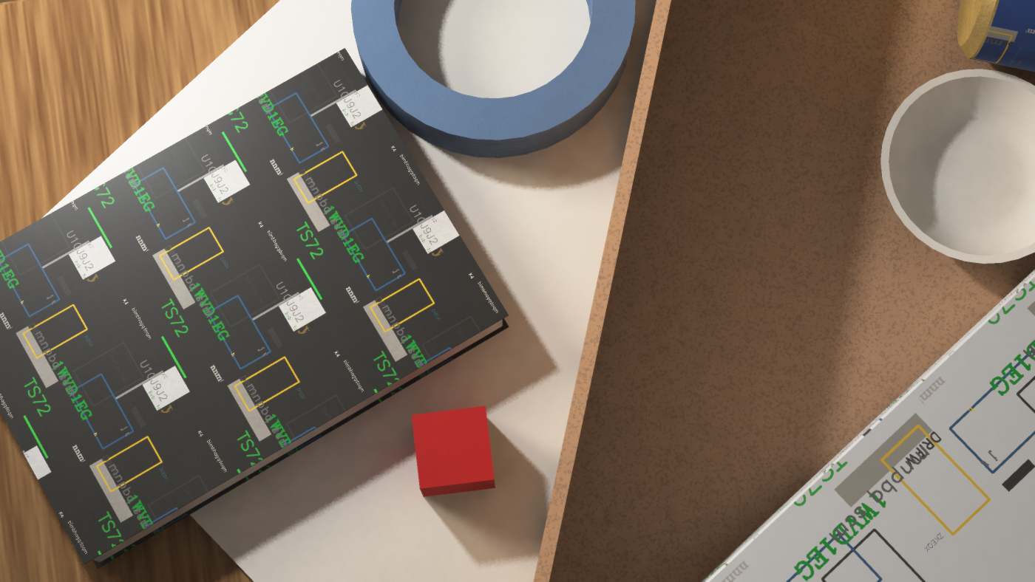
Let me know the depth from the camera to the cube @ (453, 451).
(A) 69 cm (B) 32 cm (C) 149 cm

A

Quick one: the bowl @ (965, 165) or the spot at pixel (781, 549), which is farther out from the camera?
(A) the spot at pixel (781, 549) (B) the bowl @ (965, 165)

B

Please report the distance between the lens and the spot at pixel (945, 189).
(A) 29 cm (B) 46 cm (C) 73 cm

C

